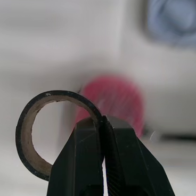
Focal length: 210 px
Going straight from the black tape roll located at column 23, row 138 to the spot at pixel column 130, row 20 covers 153 mm.
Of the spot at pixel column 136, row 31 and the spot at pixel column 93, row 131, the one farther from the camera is the spot at pixel column 136, row 31.
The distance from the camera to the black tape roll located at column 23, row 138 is 87 mm.
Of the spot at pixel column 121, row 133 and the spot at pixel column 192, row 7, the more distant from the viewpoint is the spot at pixel column 192, row 7.
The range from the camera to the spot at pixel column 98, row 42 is 194 mm.
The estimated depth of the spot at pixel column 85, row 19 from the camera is 197 mm.
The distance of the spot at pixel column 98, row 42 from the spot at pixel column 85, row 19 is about 26 mm.
